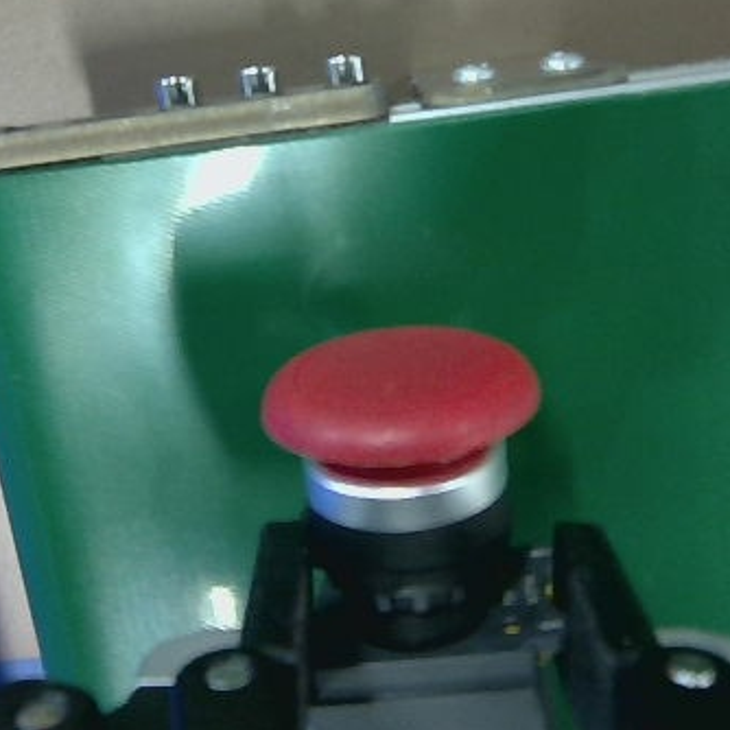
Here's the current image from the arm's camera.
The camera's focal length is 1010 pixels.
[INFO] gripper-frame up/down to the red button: 4 cm up
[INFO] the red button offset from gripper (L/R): 1 cm to the left
